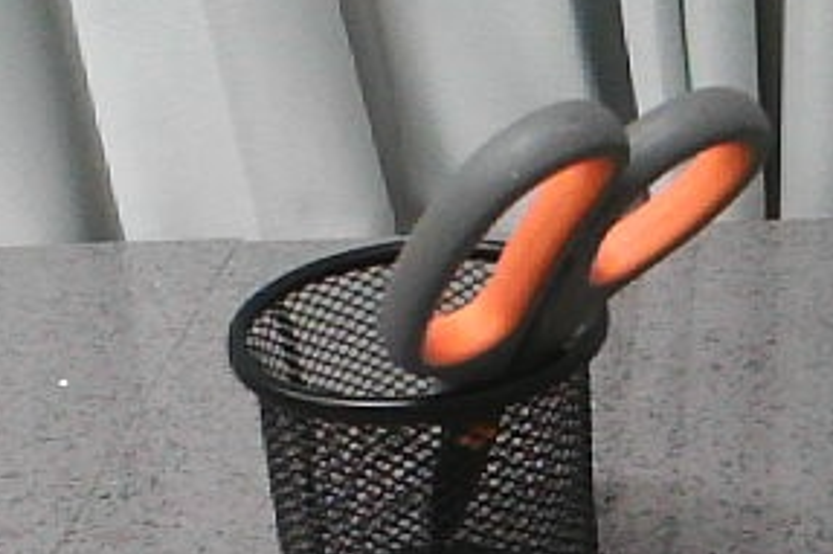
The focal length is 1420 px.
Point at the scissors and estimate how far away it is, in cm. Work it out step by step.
Position in the image: (590, 233)
Endpoints: (395, 356), (708, 87)
Apparent size = sqrt((708 - 395)^2 + (356 - 87)^2) = 413 px
Physical size ≈ 7.4 cm
Depth = focal length * physical size / apparent size = 1420 * 7.4 / 413 = 25.4 cm
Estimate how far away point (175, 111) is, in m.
0.636
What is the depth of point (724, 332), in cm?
50.9
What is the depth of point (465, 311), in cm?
28.2
